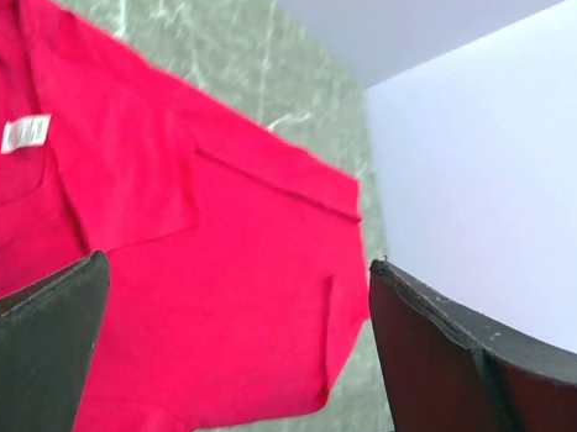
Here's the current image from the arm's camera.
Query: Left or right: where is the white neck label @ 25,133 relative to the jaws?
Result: left
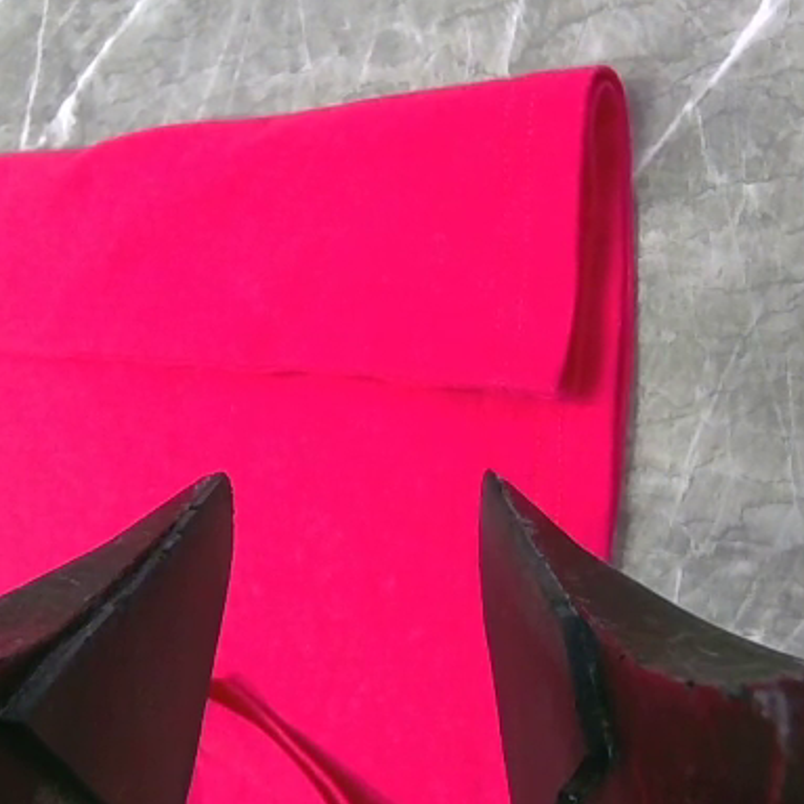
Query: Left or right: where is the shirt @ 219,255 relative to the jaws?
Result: left
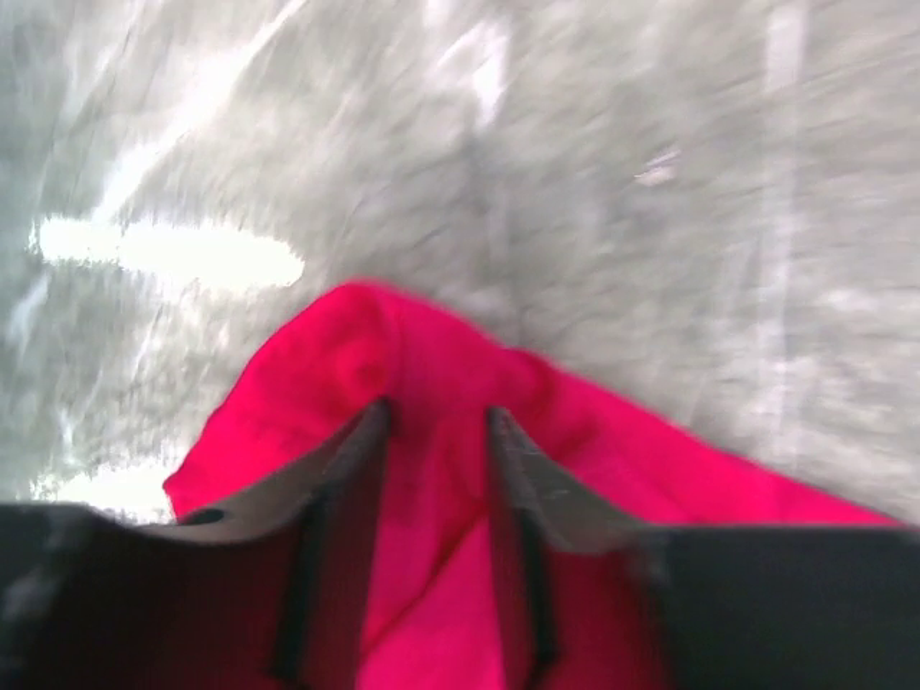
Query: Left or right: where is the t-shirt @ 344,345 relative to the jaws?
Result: left
